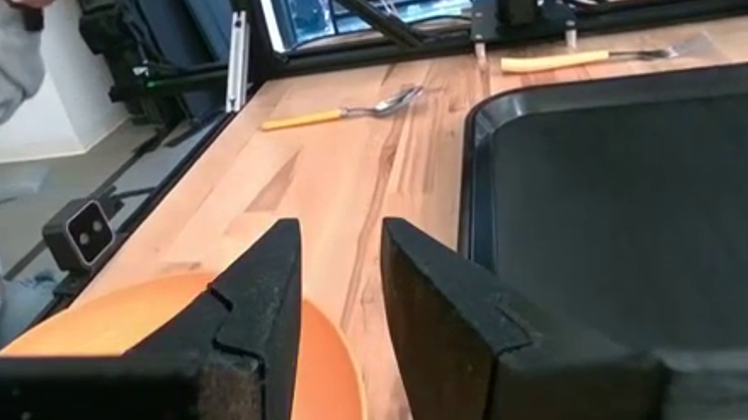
fingers to the tray at (645, 198) forward along the approach axis: 248 millimeters.
lateral correction for the tray at (645, 198): Right.
